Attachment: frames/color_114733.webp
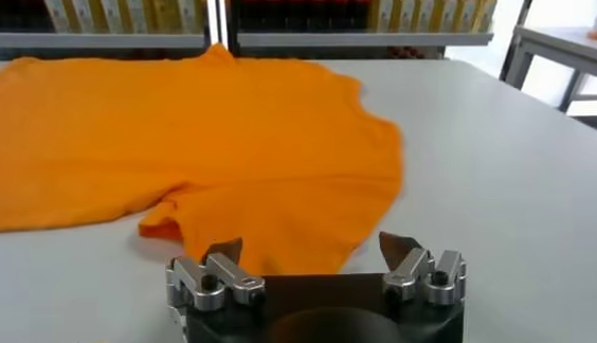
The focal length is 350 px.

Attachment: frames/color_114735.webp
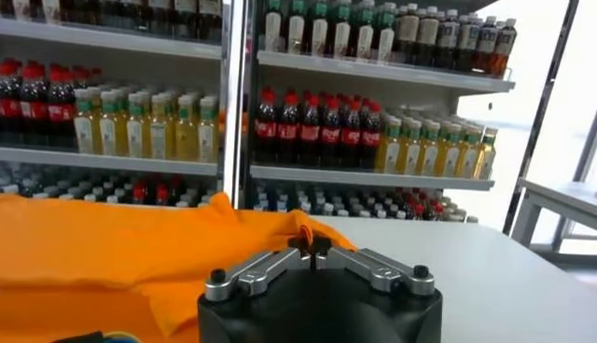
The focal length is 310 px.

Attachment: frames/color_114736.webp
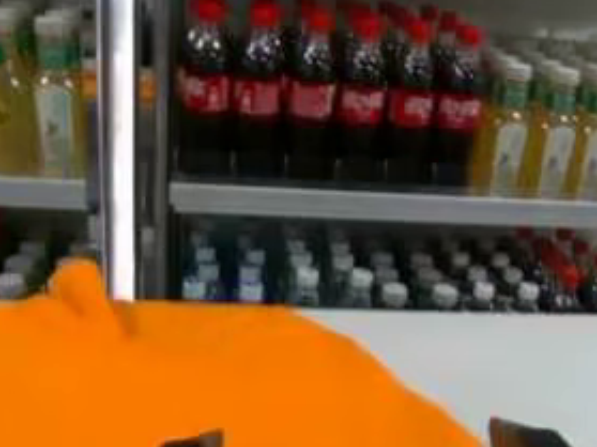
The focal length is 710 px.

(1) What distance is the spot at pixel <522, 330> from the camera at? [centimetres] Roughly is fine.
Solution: I'd estimate 48 cm.
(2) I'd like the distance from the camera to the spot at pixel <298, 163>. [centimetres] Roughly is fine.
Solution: Around 101 cm.
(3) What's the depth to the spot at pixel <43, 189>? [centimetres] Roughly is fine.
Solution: Its depth is about 95 cm.
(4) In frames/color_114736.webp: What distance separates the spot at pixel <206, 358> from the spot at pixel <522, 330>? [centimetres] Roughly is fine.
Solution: It comes to 22 cm.
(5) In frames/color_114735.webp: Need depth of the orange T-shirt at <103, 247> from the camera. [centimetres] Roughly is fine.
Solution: It's roughly 36 cm from the lens.
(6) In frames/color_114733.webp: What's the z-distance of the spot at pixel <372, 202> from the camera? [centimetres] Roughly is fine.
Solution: Around 30 cm.
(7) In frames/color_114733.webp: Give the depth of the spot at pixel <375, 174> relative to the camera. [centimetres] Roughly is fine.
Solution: I'd estimate 34 cm.
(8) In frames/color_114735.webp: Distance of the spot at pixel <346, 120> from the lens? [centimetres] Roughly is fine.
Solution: Maybe 103 cm.
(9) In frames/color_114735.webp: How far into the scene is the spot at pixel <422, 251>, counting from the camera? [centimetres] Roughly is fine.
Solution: Around 43 cm.
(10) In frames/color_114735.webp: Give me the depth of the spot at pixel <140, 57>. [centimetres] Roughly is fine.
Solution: Depth: 119 cm.
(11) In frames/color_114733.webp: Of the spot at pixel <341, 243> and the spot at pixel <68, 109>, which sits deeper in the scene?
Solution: The spot at pixel <68, 109> is more distant.
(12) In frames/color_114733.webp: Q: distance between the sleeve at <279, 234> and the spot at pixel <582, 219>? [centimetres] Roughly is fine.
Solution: My estimate is 26 cm.
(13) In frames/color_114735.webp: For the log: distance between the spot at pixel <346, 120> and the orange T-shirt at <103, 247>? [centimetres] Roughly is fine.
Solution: ~82 cm
